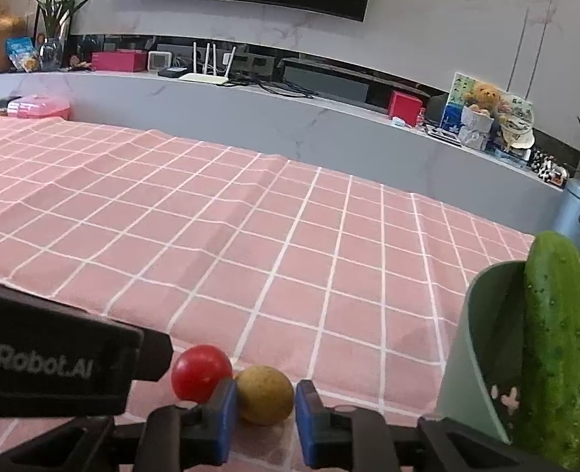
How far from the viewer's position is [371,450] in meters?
0.076

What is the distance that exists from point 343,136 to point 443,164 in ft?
1.343

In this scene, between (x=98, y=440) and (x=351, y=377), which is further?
(x=351, y=377)

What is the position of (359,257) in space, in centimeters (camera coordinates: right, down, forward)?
(5.3, 1.6, 31.1)

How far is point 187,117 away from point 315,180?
135.8 centimetres

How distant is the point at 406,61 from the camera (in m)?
1.607

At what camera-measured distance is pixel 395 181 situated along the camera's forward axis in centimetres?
158.8

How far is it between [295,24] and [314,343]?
1.732 m

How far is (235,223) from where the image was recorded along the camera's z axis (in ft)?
1.045

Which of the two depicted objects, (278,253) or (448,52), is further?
(448,52)

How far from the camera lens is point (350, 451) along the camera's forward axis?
3.64 inches

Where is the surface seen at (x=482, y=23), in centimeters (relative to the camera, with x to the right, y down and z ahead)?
(82.8, -95.0, 144.4)

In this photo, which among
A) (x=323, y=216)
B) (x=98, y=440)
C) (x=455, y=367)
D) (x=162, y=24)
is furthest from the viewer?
(x=162, y=24)

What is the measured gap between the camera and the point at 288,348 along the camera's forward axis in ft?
0.678

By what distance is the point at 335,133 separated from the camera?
1.557 m

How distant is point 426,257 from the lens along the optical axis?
0.334 meters

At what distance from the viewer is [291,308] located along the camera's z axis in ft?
0.778

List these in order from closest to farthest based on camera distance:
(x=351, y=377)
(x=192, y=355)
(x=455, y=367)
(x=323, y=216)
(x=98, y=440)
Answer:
(x=98, y=440), (x=455, y=367), (x=192, y=355), (x=351, y=377), (x=323, y=216)

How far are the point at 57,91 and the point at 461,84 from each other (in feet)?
6.138

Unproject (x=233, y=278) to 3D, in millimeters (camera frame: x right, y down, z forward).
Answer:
(-35, 26, 254)

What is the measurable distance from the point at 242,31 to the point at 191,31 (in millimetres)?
251

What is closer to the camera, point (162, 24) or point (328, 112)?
point (328, 112)

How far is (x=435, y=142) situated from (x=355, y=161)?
0.327 metres
